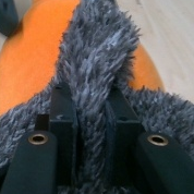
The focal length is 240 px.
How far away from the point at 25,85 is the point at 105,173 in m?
0.06

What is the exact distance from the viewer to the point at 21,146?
6.3cm

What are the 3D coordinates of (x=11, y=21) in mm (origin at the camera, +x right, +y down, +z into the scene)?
(-46, -41, 121)

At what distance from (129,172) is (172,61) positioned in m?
0.23

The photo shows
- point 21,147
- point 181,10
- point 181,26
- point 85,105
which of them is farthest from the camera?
point 181,10

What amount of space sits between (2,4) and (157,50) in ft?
0.69

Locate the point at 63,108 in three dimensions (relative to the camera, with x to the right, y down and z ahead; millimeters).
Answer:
(-11, 4, 79)

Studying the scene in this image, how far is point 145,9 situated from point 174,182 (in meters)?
0.32

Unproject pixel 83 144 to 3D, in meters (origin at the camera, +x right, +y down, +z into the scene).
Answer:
(-0.005, 0.016, 0.083)

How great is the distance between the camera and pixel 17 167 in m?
0.06

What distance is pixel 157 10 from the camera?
34.2cm

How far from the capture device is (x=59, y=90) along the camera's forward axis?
91 millimetres

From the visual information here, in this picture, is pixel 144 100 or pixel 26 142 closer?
pixel 26 142

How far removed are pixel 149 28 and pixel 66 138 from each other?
27.3 cm

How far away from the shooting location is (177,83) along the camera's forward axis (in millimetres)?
266

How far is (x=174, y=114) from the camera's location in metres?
0.10

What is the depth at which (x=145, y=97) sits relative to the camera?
102 mm

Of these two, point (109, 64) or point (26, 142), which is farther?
point (109, 64)

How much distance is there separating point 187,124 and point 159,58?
0.20 m

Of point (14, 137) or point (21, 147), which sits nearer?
point (21, 147)

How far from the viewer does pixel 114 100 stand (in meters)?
0.09

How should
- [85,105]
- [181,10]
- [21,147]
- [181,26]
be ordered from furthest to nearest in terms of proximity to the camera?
[181,10] → [181,26] → [85,105] → [21,147]

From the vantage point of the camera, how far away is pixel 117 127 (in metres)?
0.07
